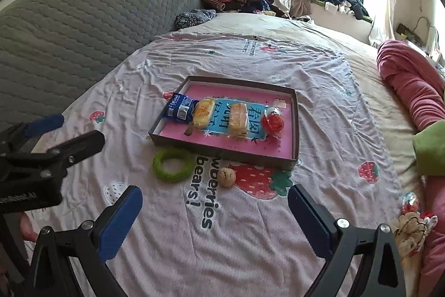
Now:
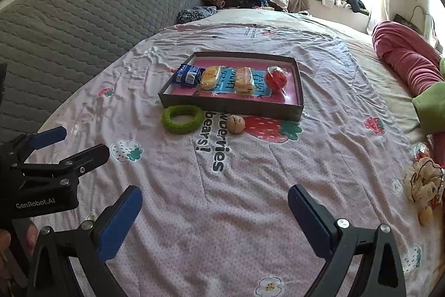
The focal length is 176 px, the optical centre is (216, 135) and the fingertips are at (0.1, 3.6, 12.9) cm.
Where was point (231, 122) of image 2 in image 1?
[221, 176]
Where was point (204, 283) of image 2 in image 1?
out of view
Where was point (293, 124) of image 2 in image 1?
[284, 176]
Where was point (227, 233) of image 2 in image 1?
[212, 285]
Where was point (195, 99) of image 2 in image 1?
[186, 143]
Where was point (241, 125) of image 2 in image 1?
[232, 180]
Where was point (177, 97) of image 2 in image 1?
[167, 139]
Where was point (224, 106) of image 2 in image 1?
[217, 152]
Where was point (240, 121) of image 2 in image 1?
[231, 176]
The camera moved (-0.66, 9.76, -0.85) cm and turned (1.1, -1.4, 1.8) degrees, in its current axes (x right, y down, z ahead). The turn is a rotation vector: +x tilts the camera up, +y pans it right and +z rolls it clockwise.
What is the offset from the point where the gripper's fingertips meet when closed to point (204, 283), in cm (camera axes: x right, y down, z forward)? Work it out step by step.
In image 1: out of view, so can't triangulate
Depth by eye ≈ 14.0 cm
Right of the camera ≈ -1.3 cm
Down from the camera ≈ 16.0 cm
Offset = (right, down, depth) − fingertips = (-1.3, 16.0, 14.0) − (0.1, 3.6, 12.9) = (-1.4, 12.4, 1.1) cm
Between the fingers? no
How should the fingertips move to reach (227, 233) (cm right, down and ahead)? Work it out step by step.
In image 1: (212, 285)
Lens distortion: too large to triangulate
Depth by eye ≈ 18.3 cm
Right of the camera ≈ 1.3 cm
Down from the camera ≈ 11.4 cm
Offset = (right, down, depth) − fingertips = (1.3, 11.4, 18.3) − (0.1, 3.6, 12.9) = (1.2, 7.8, 5.4) cm
Between the fingers? no
